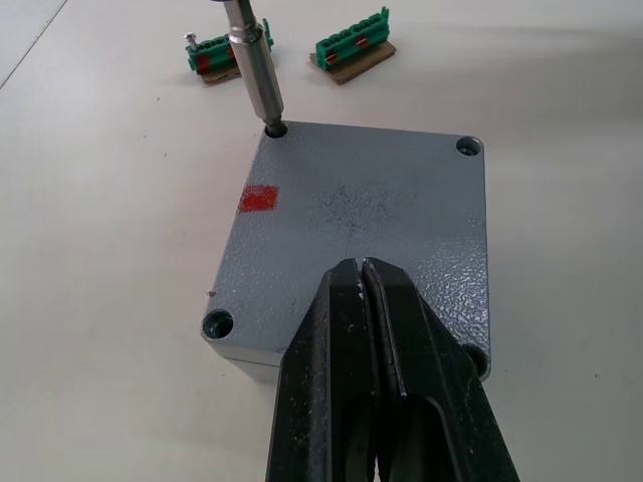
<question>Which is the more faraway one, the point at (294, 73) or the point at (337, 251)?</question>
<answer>point at (294, 73)</answer>
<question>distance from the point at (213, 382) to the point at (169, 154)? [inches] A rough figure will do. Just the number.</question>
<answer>4</answer>
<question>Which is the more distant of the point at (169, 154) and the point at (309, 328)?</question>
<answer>point at (169, 154)</answer>
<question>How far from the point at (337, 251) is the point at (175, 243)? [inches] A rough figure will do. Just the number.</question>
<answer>3</answer>
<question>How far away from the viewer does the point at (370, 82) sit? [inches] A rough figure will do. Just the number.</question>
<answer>8</answer>
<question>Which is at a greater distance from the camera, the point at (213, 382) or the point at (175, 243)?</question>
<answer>point at (175, 243)</answer>
